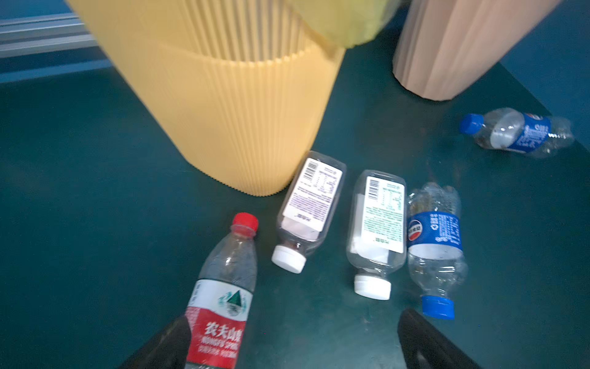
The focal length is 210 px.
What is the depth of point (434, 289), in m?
0.235
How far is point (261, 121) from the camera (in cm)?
17.5
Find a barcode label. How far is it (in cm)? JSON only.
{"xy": [373, 183], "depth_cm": 28.3}
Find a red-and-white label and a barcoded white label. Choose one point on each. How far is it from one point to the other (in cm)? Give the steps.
Red-and-white label: pixel (218, 309), depth ≈ 18.9 cm
Barcoded white label: pixel (308, 206), depth ≈ 26.3 cm
Gap in the image plane ≈ 12.2 cm
Depth gap = 26.3 − 18.9 = 7.4 cm
Distance = √(gap in the image plane² + depth gap²) = √(12.2² + 7.4²) = 14.3 cm
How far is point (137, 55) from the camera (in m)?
0.143
